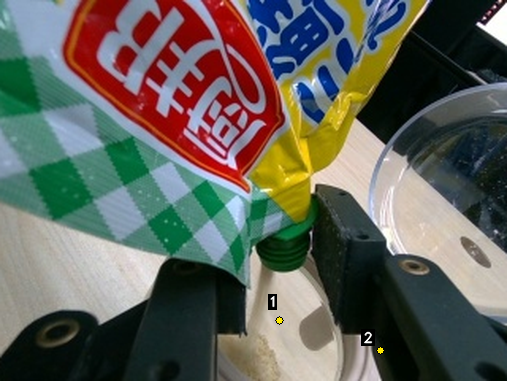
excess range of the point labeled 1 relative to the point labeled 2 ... 15.3 centimeters
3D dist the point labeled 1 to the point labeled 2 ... 16.2 centimeters
